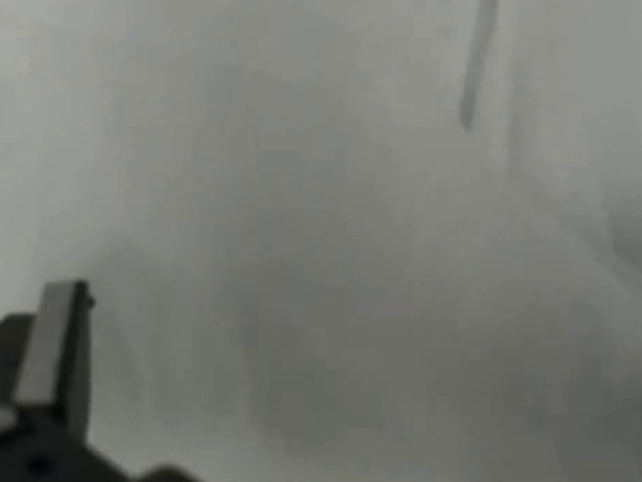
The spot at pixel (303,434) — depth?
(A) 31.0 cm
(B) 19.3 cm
B
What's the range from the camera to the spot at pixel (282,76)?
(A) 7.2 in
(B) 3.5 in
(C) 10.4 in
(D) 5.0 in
A
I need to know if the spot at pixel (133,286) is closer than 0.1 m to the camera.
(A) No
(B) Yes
A
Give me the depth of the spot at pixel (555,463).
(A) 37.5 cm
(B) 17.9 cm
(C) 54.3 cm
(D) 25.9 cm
B
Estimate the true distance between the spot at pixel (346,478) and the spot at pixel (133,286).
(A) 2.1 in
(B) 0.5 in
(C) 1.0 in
A
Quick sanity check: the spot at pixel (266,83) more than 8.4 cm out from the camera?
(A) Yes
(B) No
A
